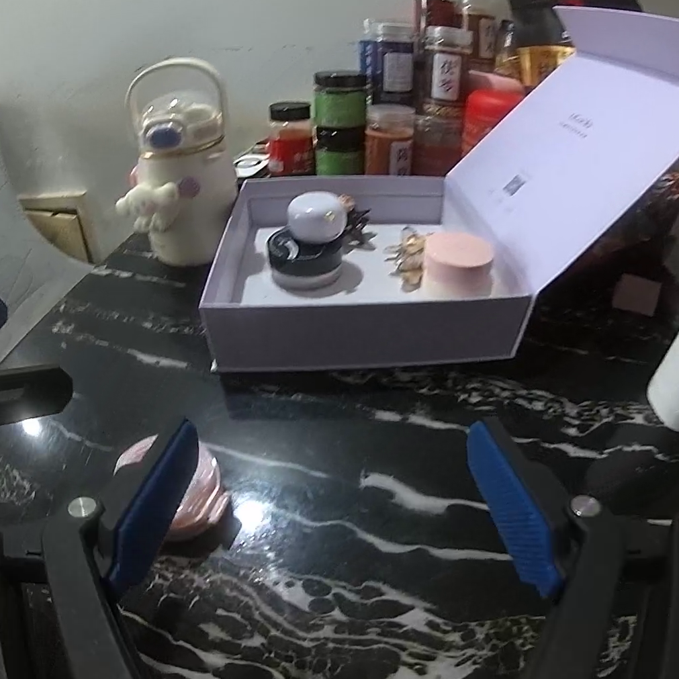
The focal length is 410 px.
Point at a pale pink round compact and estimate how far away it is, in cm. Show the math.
Pixel: (457, 264)
Edge pixels: (424, 263), (491, 267)
Apparent size = √((491 - 424)² + (267 - 263)²) = 67 px
Real size ≈ 4.6 cm
Distance from the camera = focal length × real size / apparent size = 410 × 4.6 / 67 = 28.1 cm
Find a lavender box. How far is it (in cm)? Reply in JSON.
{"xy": [583, 146], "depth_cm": 27.0}
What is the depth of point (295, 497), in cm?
21.2
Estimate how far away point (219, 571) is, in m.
0.175
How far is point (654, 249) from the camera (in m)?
0.307
